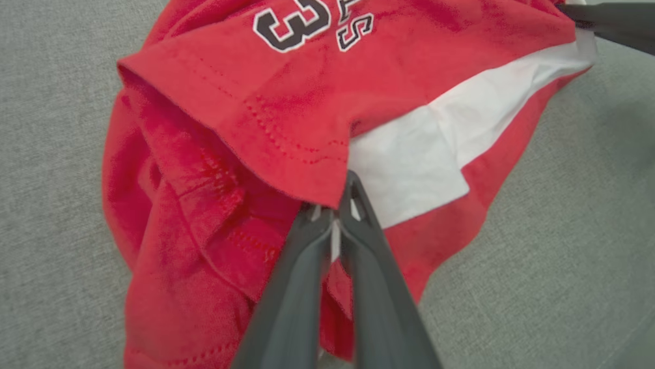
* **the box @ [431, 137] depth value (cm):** Not visible.
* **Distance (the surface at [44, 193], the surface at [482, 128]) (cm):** 18
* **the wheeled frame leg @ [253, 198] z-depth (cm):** Not in view.
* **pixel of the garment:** [299, 81]
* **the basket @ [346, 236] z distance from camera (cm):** No basket in this image.
